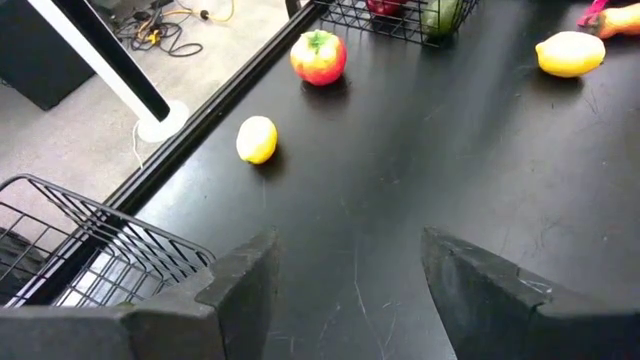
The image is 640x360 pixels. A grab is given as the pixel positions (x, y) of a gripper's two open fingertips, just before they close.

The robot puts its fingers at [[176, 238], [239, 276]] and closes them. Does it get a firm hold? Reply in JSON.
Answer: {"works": true}

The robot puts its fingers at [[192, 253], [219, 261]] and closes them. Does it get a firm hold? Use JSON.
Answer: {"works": false, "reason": "too_narrow"}

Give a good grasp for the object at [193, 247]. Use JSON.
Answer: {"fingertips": [[196, 272], [214, 242]]}

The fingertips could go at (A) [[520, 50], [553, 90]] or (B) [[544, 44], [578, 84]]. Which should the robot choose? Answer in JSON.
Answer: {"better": "B", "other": "slips"}

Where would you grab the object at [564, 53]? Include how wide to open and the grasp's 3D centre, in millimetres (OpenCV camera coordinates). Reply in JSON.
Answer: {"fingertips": [[526, 54], [606, 71]], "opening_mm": 90, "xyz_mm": [311, -155, 414]}

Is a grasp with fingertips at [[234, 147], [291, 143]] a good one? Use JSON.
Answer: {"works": true}

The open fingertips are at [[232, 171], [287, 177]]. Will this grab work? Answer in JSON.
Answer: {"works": false, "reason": "slips"}

